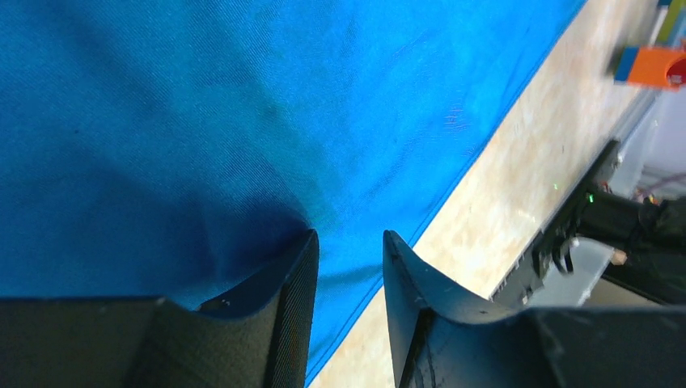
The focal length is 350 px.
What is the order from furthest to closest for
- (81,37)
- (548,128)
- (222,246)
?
(548,128) > (222,246) > (81,37)

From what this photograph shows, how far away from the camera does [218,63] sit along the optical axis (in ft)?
0.337

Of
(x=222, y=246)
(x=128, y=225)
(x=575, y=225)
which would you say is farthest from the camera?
(x=575, y=225)

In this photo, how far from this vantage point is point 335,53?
12.6 centimetres

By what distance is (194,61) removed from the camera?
3.88 inches

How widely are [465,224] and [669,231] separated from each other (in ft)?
0.822

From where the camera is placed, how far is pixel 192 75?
10.0 centimetres

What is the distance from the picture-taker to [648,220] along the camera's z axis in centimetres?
37.2

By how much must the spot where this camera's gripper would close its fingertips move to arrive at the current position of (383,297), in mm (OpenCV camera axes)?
(21, 45, 66)

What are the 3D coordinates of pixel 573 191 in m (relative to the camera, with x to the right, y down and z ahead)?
(0.270, -0.003, 0.416)

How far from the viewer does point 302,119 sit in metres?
0.128

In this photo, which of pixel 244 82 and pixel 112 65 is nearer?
pixel 112 65

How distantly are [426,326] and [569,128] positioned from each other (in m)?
0.336

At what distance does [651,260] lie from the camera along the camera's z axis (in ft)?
1.174

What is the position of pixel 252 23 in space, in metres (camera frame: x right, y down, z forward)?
(-0.029, -0.051, 0.103)

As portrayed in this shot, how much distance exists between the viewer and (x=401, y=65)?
14.9 cm

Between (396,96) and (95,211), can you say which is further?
(396,96)

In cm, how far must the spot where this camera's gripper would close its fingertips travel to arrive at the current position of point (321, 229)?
1.4

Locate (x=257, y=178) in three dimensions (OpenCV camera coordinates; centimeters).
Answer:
(-3.3, -0.6, 12.5)

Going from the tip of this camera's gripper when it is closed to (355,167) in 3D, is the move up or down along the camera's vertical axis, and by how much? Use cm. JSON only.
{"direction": "up", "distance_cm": 3.1}

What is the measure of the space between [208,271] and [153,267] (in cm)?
1.9

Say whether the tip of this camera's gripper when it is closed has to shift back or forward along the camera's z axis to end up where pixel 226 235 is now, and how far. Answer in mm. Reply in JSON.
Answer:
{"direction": "back", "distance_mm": 24}

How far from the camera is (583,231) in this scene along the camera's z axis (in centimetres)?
41.5

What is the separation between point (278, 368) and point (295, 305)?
0.022m

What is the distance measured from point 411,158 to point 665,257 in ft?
1.113

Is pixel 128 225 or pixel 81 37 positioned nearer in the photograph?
pixel 81 37

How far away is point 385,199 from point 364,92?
5.7 cm
